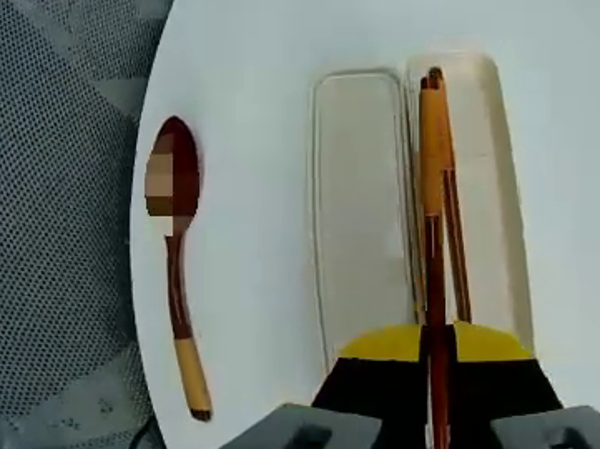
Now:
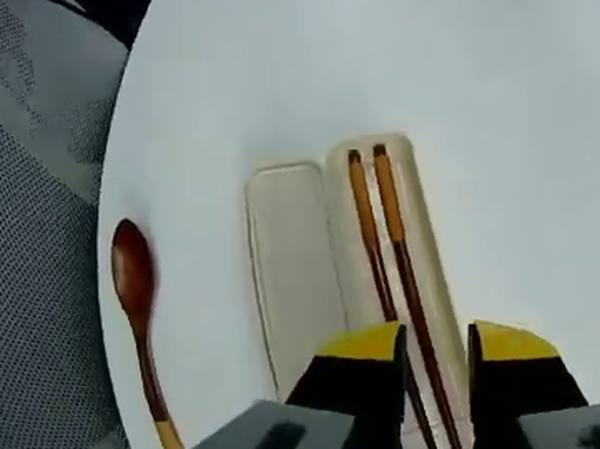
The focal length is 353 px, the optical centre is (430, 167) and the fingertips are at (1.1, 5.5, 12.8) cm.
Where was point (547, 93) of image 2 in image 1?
out of view
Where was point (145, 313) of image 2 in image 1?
[184, 215]
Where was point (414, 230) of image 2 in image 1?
[491, 156]
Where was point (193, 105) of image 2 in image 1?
[260, 7]
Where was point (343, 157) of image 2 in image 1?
[420, 74]
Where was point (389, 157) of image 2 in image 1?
[471, 77]
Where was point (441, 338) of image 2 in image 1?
[505, 274]
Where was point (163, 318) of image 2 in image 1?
[201, 226]
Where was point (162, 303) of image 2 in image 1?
[203, 208]
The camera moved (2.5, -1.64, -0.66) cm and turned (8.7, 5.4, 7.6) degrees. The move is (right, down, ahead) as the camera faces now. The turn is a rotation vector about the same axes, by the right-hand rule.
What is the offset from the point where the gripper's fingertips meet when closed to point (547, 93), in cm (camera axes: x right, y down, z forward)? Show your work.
Same point in image 1: out of view, so can't triangulate
Estimated depth ~ 27.2 cm
Right of the camera ~ 9.6 cm
Down from the camera ~ -6.0 cm
Offset = (right, down, depth) - fingertips = (9.6, -6.0, 27.2) - (1.1, 5.5, 12.8) = (8.5, -11.5, 14.4) cm
If I closed now, would that point be between the fingertips? no
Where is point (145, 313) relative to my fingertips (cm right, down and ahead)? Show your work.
Same point in image 1: (184, 215)
Lens distortion: too large to triangulate
Estimated depth ~ 15.0 cm
Right of the camera ~ -17.6 cm
Down from the camera ~ 9.0 cm
Offset = (right, down, depth) - fingertips = (-17.6, 9.0, 15.0) - (1.1, 5.5, 12.8) = (-18.7, 3.5, 2.2) cm
If I closed now, would that point be between the fingertips? no
